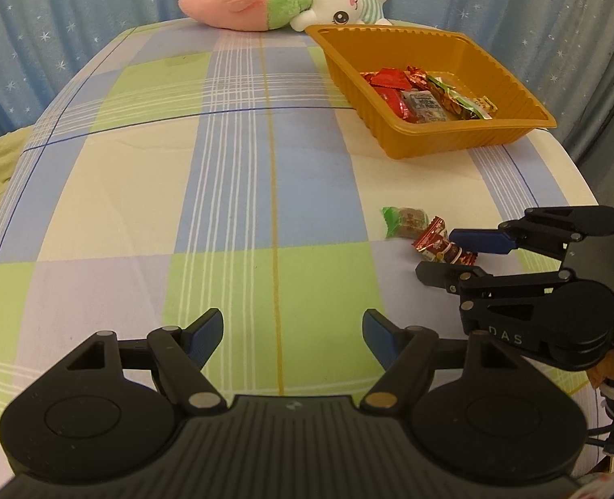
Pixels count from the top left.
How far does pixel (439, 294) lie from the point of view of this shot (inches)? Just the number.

8.3

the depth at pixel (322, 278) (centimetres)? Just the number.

21.2

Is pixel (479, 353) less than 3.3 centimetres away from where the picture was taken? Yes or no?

no

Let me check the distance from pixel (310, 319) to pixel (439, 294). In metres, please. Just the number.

0.099

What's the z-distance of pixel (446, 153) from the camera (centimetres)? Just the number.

29.0

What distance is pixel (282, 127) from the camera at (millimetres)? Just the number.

289

